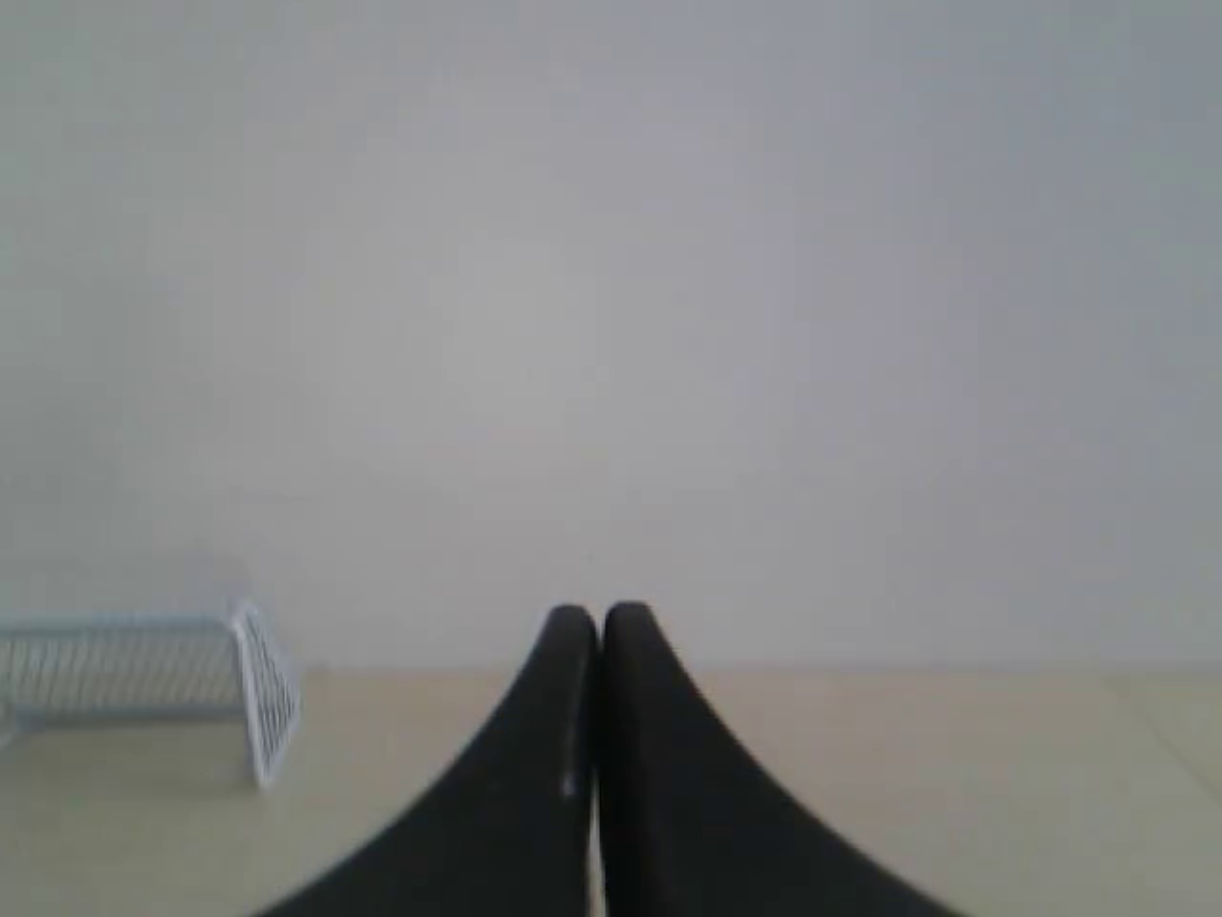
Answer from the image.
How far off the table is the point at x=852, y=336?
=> 26.1 centimeters
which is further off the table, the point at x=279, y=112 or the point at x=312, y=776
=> the point at x=279, y=112
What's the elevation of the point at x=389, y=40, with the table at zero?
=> 45.0 centimeters
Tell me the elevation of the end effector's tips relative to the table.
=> 31.3 centimeters
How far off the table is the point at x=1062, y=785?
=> 0.0 centimeters
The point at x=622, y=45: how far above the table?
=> 44.4 centimeters
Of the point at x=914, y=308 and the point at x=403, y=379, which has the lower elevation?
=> the point at x=403, y=379
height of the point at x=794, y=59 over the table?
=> 43.4 centimeters
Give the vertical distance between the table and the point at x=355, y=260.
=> 31.7 centimeters
